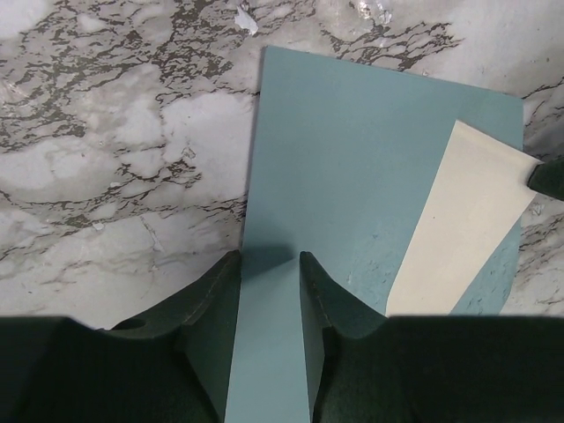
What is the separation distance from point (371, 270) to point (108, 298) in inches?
4.81

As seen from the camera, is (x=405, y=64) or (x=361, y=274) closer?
(x=405, y=64)

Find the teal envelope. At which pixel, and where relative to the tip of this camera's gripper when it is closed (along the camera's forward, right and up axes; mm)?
(352, 159), offset (2, 36, 44)

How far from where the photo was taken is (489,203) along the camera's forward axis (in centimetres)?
18.6

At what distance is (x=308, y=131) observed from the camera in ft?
0.46

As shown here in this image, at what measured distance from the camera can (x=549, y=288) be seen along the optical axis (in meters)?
0.24

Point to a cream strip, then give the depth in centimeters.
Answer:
(467, 220), 18.5 centimeters

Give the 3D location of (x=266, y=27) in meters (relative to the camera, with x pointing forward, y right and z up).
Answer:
(0.122, -0.007, 0.067)

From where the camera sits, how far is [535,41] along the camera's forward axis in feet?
0.52

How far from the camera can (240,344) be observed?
0.17m

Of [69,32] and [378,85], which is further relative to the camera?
[378,85]

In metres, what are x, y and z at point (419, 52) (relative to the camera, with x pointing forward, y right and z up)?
(0.143, 0.056, 0.068)

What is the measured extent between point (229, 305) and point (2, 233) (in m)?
0.08

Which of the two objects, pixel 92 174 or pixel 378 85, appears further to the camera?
pixel 378 85

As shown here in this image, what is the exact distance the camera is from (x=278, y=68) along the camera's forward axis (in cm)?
12.8

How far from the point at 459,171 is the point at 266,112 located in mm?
103

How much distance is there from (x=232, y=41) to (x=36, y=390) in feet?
0.38

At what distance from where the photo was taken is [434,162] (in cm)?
16.5

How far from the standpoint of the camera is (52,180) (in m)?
0.12
